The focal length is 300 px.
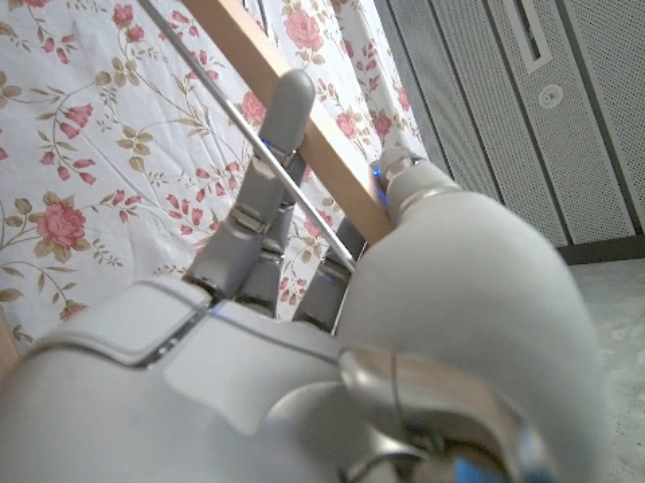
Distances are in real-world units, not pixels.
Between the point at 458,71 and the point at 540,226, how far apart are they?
2.340 ft

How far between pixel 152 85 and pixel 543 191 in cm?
138.1

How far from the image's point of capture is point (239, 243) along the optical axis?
10.7cm

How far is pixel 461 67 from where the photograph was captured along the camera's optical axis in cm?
133.4

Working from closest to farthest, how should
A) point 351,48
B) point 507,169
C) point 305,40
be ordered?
1. point 305,40
2. point 351,48
3. point 507,169

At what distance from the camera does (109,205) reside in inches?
18.32

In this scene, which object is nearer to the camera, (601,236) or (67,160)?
(67,160)

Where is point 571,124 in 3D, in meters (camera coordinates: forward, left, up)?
(1.085, -0.887, 0.385)

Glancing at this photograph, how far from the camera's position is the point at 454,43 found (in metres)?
1.326

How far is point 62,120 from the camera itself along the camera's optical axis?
0.453 metres

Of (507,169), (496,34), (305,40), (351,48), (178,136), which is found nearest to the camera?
(178,136)

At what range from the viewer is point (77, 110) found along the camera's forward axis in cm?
46.3

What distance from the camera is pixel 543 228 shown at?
1.265m

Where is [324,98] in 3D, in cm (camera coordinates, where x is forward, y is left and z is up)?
(65.5, -0.4, 28.5)

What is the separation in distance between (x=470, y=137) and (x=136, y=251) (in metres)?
1.427

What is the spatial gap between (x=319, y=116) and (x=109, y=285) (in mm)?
473

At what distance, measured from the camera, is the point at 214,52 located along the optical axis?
1.858ft

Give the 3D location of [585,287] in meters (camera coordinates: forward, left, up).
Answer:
(1.003, -0.878, -0.145)

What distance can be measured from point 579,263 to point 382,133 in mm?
1029

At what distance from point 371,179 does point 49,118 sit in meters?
0.554

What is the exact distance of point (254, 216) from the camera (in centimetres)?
11.2

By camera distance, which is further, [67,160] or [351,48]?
[351,48]
